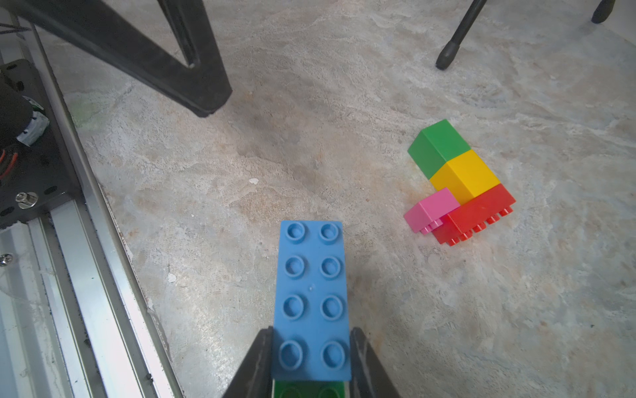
> If you packed items into a bag while scanning the picture left to right, would the blue lego brick at pixel (x=310, y=349) go in after the pink brick at pixel (x=422, y=217)?
no
> If a lamp at the camera lit two equally pale objects, which would get less light, the blue lego brick at pixel (x=310, y=349) or the pink brick at pixel (x=422, y=217)?
the pink brick
> Reading this photo right to left, which comes first, the pink brick at pixel (x=422, y=217) or the blue lego brick at pixel (x=310, y=349)?
the pink brick
> If I tell someone to run a cable straight from the camera to one object, which needs more cable, the green brick at pixel (x=438, y=145) or the blue lego brick at pixel (x=310, y=349)?
the green brick
> Pushing a blind up over this picture from the bottom, which disappears first: the green brick at pixel (x=438, y=145) or the pink brick at pixel (x=422, y=217)?
the pink brick
